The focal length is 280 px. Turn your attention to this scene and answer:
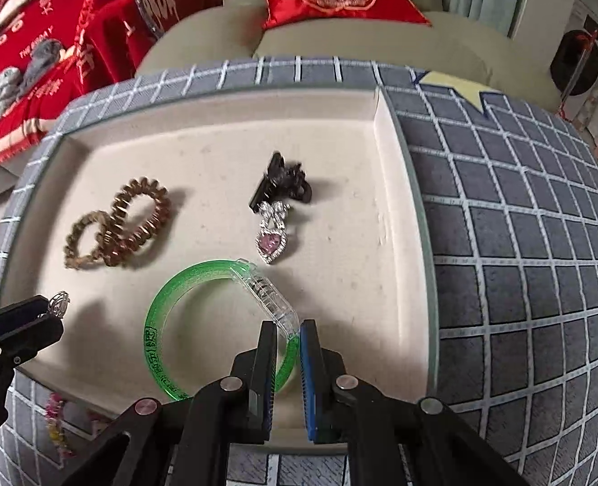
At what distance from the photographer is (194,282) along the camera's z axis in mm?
137

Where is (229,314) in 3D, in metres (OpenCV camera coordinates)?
(-0.036, 0.037, 0.138)

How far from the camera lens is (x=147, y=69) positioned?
407 millimetres

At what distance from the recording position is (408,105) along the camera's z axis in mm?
210

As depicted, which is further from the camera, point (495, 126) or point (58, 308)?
point (495, 126)

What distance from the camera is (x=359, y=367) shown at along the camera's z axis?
12.6 centimetres

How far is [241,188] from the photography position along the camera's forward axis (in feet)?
0.562

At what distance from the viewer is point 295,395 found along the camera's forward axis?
0.121 meters

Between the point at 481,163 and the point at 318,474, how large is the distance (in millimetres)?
238

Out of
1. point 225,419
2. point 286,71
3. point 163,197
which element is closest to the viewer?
point 225,419

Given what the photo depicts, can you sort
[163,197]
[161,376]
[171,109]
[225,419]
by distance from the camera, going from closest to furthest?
[225,419] < [161,376] < [163,197] < [171,109]

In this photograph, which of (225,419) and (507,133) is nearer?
(225,419)

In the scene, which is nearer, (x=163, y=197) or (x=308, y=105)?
(x=163, y=197)

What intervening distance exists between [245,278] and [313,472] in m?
0.107

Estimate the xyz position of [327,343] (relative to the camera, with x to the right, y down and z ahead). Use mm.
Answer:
(15, 50, 131)

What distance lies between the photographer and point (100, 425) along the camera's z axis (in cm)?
11.0

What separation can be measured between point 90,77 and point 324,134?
2.518ft

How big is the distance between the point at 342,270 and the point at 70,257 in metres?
0.189

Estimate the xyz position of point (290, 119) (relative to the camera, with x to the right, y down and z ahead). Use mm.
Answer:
(-6, -93, 195)

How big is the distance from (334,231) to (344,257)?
16 mm

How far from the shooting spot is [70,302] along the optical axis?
0.143 meters

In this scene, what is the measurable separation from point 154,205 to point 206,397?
146 millimetres

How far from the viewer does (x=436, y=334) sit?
10.2 centimetres
